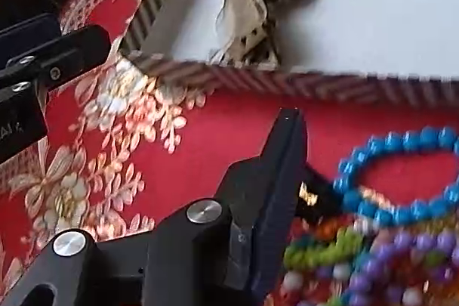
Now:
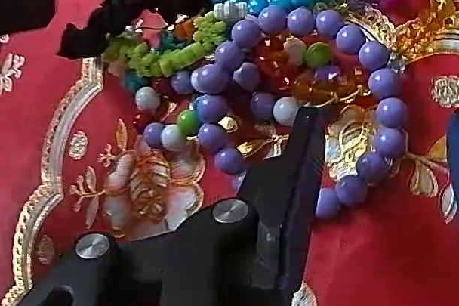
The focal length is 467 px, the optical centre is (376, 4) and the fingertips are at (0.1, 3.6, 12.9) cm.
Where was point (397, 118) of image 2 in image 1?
out of view
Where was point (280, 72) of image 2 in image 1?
[409, 275]
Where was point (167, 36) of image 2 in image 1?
[308, 236]
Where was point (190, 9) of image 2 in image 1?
[325, 214]
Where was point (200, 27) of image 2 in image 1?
[342, 238]
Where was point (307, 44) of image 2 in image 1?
[430, 256]
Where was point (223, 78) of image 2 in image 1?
[369, 284]
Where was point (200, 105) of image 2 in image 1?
[352, 300]
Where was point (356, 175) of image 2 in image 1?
out of view
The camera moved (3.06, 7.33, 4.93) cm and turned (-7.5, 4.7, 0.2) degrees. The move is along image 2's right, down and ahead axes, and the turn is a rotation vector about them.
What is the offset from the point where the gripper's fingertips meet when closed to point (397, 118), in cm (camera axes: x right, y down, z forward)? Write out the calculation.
Same point in image 1: out of view, so can't triangulate
Depth ≈ 13.5 cm
Right of the camera = (x - centre x) × depth / focal length = (397 - 376) × 13.5 / 467 = 0.6 cm
Down from the camera = (y - centre y) × depth / focal length = (118 - 4) × 13.5 / 467 = 3.3 cm
Offset = (right, down, depth) - fingertips = (0.6, 3.3, 13.5) - (0.1, 3.6, 12.9) = (0.5, -0.3, 0.6) cm
Is that point where the fingertips would close? maybe
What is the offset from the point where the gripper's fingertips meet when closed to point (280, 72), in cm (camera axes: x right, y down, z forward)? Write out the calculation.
Same point in image 1: (409, 275)
Lens distortion: too large to triangulate
Depth ≈ 14.7 cm
Right of the camera = (x - centre x) × depth / focal length = (280 - 376) × 14.7 / 467 = -3.0 cm
Down from the camera = (y - centre y) × depth / focal length = (72 - 4) × 14.7 / 467 = 2.1 cm
Offset = (right, down, depth) - fingertips = (-3.0, 2.1, 14.7) - (0.1, 3.6, 12.9) = (-3.1, -1.5, 1.8) cm
Is that point where the fingertips would close? no
